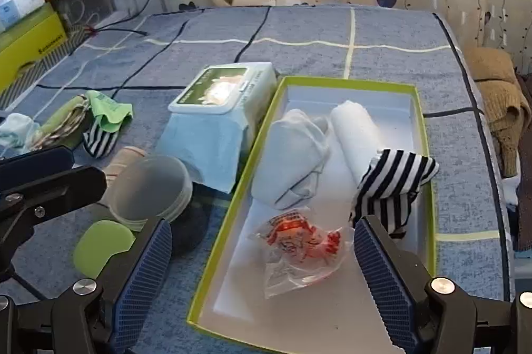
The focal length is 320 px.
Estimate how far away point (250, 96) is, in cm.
30.1
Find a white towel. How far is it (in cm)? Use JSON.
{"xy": [295, 152], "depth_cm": 26.6}
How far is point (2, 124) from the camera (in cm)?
39.0
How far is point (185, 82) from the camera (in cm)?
44.6
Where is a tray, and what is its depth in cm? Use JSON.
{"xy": [324, 321], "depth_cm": 19.6}
